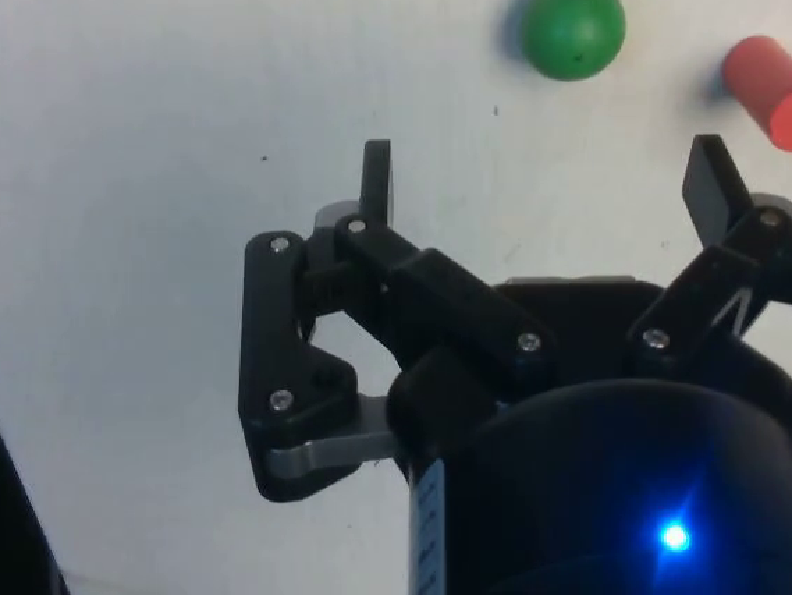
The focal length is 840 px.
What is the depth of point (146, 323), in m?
0.472
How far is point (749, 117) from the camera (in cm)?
41.8
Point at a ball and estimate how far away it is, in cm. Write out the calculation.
Location: (574, 28)
Edges: (521, 27), (625, 27)
Apparent size = 625 - 521 = 104 px
Physical size ≈ 4.3 cm
Distance from the camera = focal length × physical size / apparent size = 840 × 4.3 / 104 = 34.7 cm
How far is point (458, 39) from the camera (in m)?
0.387
